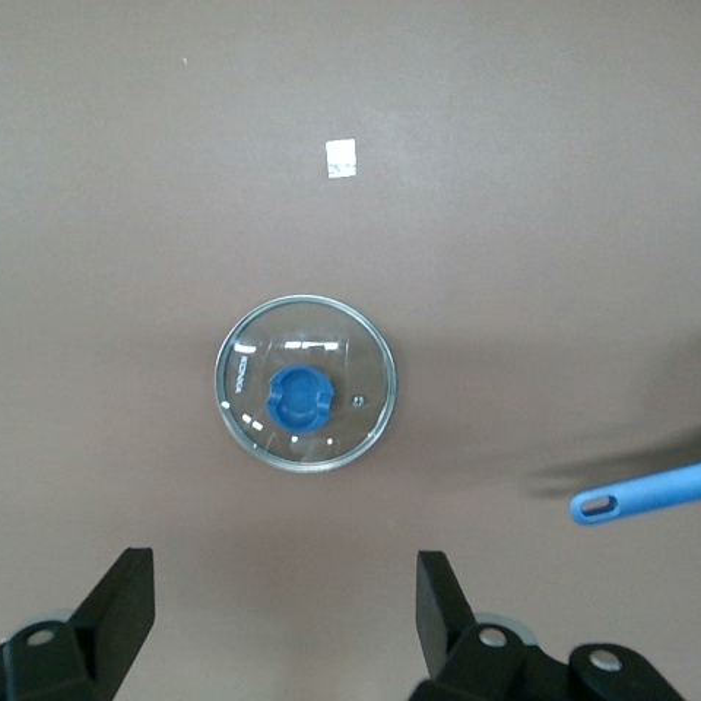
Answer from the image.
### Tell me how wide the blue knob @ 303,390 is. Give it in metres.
My estimate is 0.054 metres.

